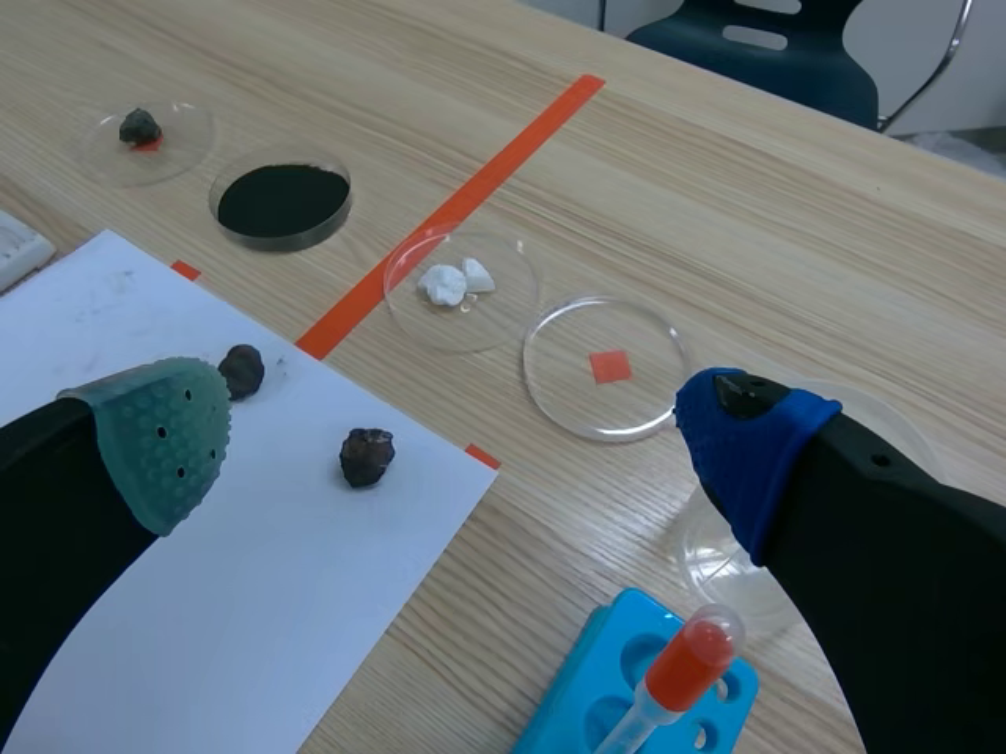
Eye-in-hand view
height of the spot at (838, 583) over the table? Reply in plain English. The spot at (838, 583) is 0.201m above the table.
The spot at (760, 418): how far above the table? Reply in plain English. Measured up from the table, the spot at (760, 418) is at 0.201m.
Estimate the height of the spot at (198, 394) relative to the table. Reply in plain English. Relative to the table, the height of the spot at (198, 394) is 0.191m.
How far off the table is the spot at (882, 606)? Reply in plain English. The spot at (882, 606) is 0.207m above the table.
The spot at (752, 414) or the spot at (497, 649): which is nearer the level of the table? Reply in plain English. Of the spot at (752, 414) and the spot at (497, 649), the spot at (497, 649) is lower.
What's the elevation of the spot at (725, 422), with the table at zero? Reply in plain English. The spot at (725, 422) is 0.194m above the table.
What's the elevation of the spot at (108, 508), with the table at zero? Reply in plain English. Relative to the table, the height of the spot at (108, 508) is 0.197m.
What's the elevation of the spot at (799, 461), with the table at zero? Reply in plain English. Relative to the table, the height of the spot at (799, 461) is 0.203m.
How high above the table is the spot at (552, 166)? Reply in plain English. The spot at (552, 166) is 0.000m above the table.
